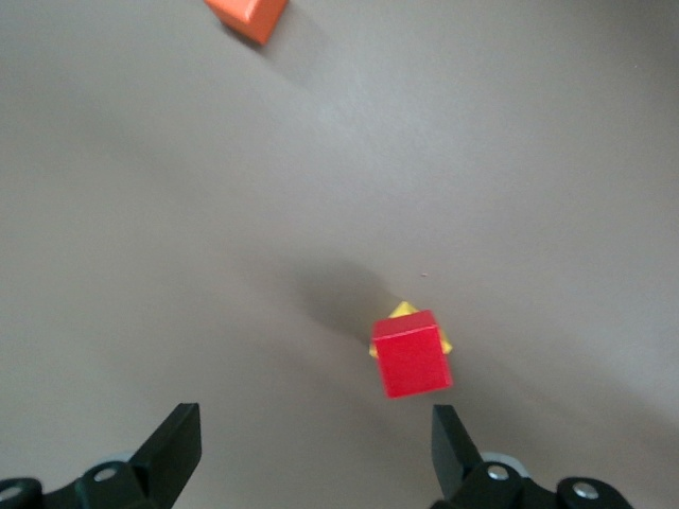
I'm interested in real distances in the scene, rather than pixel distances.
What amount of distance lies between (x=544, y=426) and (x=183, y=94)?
474 mm

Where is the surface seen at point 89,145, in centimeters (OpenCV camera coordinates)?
(-25.2, -11.3, 40.5)

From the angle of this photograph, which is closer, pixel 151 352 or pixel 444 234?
pixel 444 234

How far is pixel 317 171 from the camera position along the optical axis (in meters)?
0.387

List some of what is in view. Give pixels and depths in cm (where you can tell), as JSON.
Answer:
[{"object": "red block", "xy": [412, 354], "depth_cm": 29.6}, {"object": "yellow cube", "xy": [402, 312]}]

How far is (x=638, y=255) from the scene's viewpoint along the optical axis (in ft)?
1.211

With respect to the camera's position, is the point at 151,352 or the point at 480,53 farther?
the point at 151,352

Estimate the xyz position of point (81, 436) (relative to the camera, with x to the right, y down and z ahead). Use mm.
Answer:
(-288, 195, 448)

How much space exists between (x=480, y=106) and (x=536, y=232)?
4.94 inches

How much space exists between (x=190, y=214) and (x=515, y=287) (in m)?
0.320

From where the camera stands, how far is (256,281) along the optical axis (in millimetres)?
407

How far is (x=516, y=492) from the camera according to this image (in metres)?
0.098

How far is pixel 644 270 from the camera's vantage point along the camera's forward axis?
37.0 centimetres

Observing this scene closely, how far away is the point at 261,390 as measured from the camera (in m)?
0.421

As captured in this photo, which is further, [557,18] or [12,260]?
[12,260]

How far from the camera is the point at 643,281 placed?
372 mm

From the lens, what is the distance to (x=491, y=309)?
38.8 cm

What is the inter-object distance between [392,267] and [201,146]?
0.217 metres
